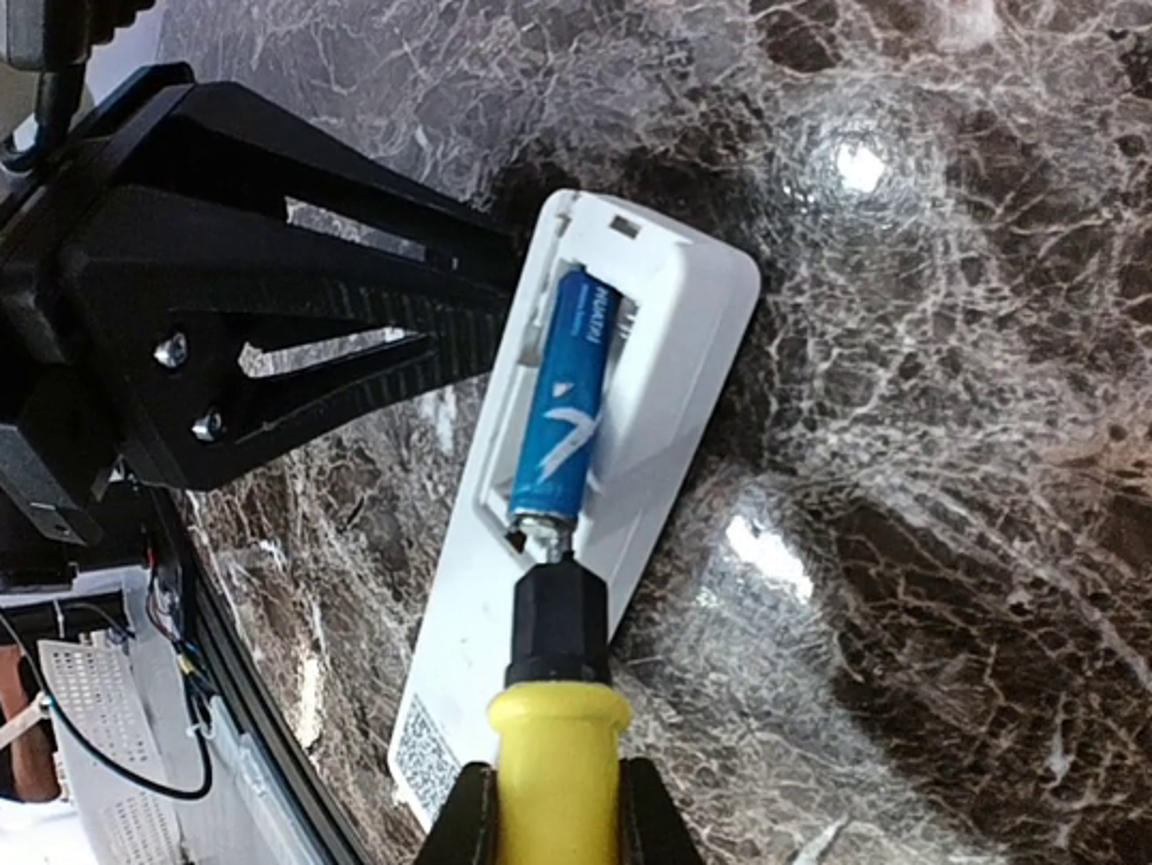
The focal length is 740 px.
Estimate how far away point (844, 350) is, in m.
0.101
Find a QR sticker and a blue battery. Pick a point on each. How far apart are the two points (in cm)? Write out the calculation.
QR sticker: pixel (427, 761), depth ≈ 15.4 cm
Blue battery: pixel (564, 416), depth ≈ 10.6 cm
Offset across the image ≈ 8.4 cm
Depth offset = 15.4 - 10.6 = 4.8 cm
Straight-line distance = √(offset across the image² + depth offset²) = √(8.4² + 4.8²) = 9.7 cm
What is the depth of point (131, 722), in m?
0.653
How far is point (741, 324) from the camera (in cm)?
10.7
